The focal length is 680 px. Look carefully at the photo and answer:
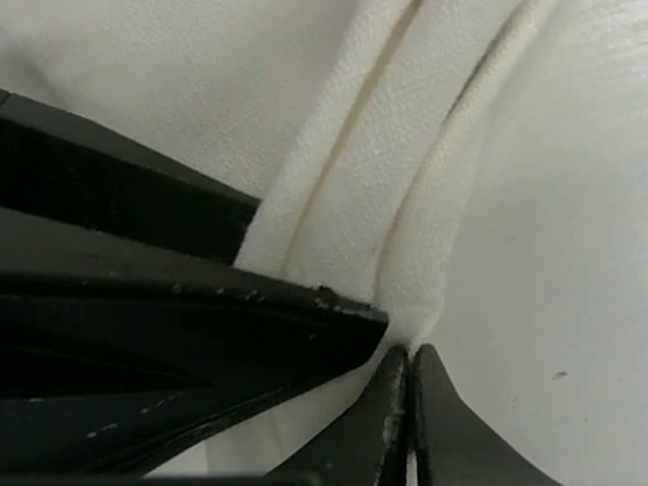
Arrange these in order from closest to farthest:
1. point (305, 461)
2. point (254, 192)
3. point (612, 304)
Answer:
point (305, 461)
point (612, 304)
point (254, 192)

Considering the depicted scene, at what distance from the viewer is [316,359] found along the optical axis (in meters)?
0.14

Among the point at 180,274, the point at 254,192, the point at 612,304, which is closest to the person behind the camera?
the point at 180,274

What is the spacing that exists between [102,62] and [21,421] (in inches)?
4.33

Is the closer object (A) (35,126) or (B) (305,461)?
(B) (305,461)

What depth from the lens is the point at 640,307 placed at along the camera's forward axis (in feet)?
0.48

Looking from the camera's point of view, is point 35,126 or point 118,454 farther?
point 35,126

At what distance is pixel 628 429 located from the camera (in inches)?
5.97

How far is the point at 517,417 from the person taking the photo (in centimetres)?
16.2

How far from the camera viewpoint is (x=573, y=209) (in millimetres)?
148

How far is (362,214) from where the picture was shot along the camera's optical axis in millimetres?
163

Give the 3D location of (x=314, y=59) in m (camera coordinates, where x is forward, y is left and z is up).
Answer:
(0.172, 0.002, 0.046)

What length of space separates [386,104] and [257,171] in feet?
0.15

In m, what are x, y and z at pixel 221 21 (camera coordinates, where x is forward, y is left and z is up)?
(0.180, 0.026, 0.056)

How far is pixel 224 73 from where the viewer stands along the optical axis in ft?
0.60

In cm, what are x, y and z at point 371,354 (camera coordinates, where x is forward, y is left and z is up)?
(14.6, -1.0, -2.4)

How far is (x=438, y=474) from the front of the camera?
0.08 metres

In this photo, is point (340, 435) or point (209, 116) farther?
point (209, 116)

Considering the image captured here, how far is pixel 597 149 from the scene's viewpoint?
14.4 cm

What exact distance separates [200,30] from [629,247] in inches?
4.76

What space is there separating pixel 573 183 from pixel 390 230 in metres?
0.04

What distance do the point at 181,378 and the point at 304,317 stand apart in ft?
0.08

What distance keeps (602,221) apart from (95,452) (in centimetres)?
11.4
